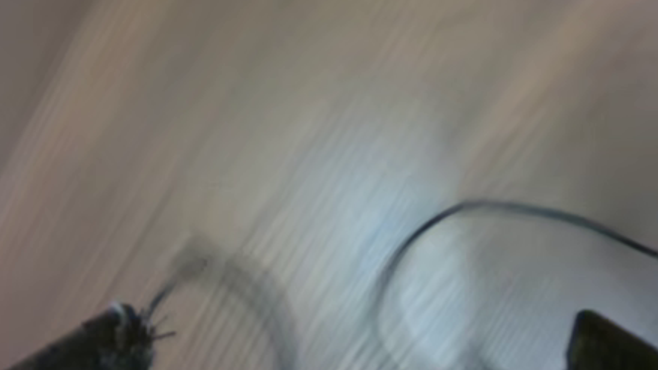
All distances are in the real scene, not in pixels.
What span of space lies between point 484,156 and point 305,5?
196 mm

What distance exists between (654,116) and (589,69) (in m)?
0.06

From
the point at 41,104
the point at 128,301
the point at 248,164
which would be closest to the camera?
the point at 248,164

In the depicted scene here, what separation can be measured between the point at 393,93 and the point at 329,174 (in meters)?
0.08

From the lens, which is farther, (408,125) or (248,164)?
(248,164)

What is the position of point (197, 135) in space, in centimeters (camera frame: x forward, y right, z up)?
(43.1, -11.4, 4.4)

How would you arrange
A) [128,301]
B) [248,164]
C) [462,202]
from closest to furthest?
[462,202], [248,164], [128,301]

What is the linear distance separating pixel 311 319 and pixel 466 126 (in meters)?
0.20

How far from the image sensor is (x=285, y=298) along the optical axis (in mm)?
404

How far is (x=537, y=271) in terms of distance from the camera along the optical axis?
1.146 feet

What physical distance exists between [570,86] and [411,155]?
0.423 ft

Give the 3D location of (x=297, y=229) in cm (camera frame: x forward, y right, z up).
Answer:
(40.3, -2.5, -3.6)

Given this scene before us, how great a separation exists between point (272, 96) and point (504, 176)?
0.655 ft

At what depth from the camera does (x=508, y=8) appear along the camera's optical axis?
358 millimetres

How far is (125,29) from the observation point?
455 millimetres

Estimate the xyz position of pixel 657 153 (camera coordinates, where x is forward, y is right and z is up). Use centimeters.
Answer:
(32.7, 23.4, 2.2)

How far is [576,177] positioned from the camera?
0.34 metres

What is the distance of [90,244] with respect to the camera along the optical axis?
18.04 inches

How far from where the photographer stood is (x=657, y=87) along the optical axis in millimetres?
328

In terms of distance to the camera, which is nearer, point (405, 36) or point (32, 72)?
point (405, 36)

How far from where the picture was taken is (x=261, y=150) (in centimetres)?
41.4

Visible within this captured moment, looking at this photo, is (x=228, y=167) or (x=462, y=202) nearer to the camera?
(x=462, y=202)

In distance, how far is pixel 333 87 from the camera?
1.302ft
